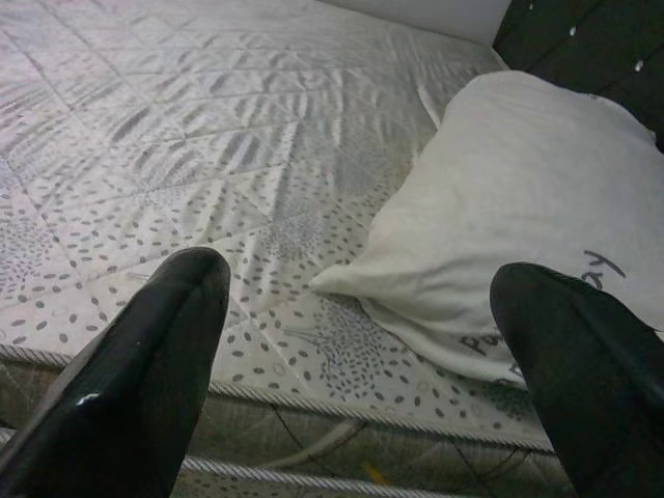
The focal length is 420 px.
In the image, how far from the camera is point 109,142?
512mm

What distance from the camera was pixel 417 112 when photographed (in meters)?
0.83

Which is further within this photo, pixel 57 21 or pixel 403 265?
pixel 57 21

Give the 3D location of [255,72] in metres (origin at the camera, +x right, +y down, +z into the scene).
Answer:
(-0.152, -0.325, 0.778)

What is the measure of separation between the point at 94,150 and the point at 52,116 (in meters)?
0.09

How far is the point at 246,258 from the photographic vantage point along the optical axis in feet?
1.39

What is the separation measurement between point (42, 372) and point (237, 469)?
16.5cm

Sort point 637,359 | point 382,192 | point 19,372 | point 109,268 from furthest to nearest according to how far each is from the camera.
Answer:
point 382,192, point 109,268, point 19,372, point 637,359

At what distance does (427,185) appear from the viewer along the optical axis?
0.41 meters

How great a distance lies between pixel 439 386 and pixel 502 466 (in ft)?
0.26

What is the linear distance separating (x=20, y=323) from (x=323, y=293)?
9.71 inches

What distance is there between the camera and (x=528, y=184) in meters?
0.38

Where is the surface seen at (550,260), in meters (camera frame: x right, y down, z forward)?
(0.169, 0.010, 0.335)

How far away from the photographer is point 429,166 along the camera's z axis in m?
0.45

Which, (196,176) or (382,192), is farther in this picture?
(382,192)

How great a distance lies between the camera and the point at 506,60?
1.25 meters

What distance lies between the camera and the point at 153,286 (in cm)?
7.7

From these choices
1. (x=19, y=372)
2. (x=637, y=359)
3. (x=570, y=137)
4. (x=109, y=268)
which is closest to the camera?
(x=637, y=359)

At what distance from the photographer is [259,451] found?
0.33 metres

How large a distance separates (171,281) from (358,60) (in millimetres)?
1007

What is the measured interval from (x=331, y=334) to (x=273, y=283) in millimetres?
76

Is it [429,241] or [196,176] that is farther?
[196,176]

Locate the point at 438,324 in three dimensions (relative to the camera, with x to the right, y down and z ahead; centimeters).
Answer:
(8.5, 6.5, 35.9)
